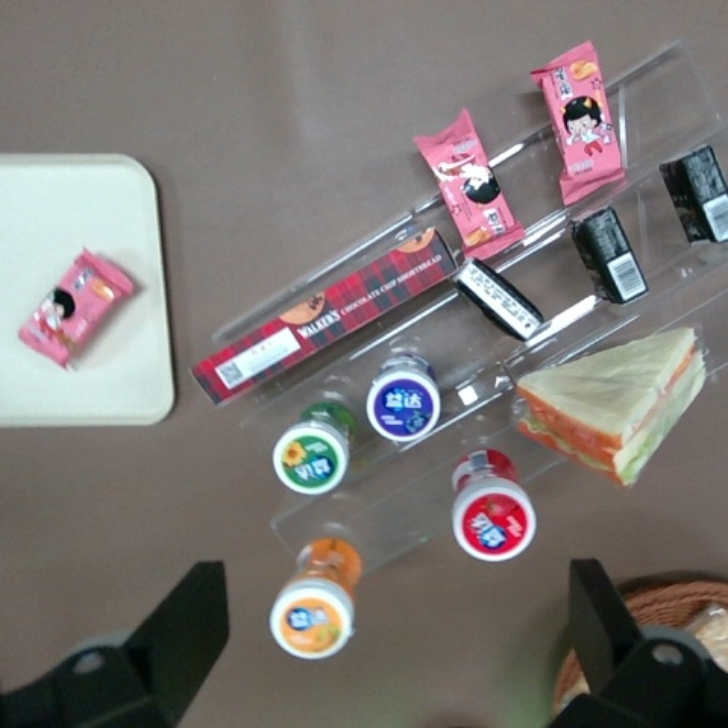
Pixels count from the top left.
1. What does the sandwich measure across?
Options: 2.9 cm | 12.4 cm | 6.0 cm | 25.6 cm
12.4 cm
2. camera to the sandwich distance pls
Options: 37.2 cm | 60.7 cm | 22.8 cm | 13.9 cm
37.2 cm
